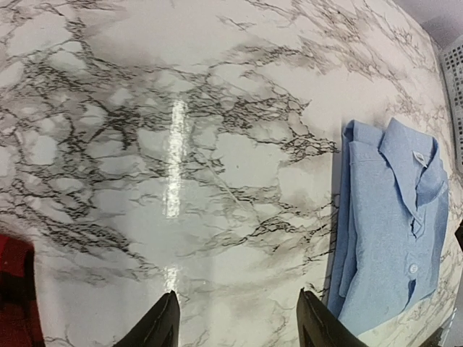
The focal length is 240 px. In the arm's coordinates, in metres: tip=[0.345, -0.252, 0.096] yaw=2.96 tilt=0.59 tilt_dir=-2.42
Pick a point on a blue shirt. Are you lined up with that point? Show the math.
Blue shirt: at (393, 216)
Going straight down, the gripper lands at: (193, 253)
Offset right in the picture ≈ 0.198 m
Offset up in the picture ≈ 0.012 m
Picture right, in the arm's axes = (cos(yaw), sin(yaw)) = (cos(2.96), sin(2.96)) = (-0.984, 0.181)
Picture up, in the arm's axes = (-sin(yaw), cos(yaw)) = (-0.181, -0.984)
Move = offset right · picture right + offset up · picture up = 0.198 · (-0.984, 0.181) + 0.012 · (-0.181, -0.984) = (-0.197, 0.024) m
New position = tip + move = (0.345, -0.252) + (-0.197, 0.024) = (0.148, -0.228) m
Distance to move = √((-0.197)² + 0.024²) = 0.198 m
Lined up (within 0.02 m)? 0.198 ≥ 0.02, so no
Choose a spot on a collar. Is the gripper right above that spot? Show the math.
Collar: at (402, 140)
Going straight down, the gripper lands at: (193, 253)
Offset right in the picture ≈ 0.222 m
Offset up in the picture ≈ 0.094 m
Picture right, in the arm's axes = (cos(yaw), sin(yaw)) = (cos(2.96), sin(2.96)) = (-0.984, 0.181)
Picture up, in the arm's axes = (-sin(yaw), cos(yaw)) = (-0.181, -0.984)
Move = offset right · picture right + offset up · picture up = 0.222 · (-0.984, 0.181) + 0.094 · (-0.181, -0.984) = (-0.235, -0.052) m
New position = tip + move = (0.345, -0.252) + (-0.235, -0.052) = (0.110, -0.304) m
Distance to move = √((-0.235)² + (-0.052)²) = 0.241 m
Lined up (within 0.02 m)? 0.241 ≥ 0.02, so no
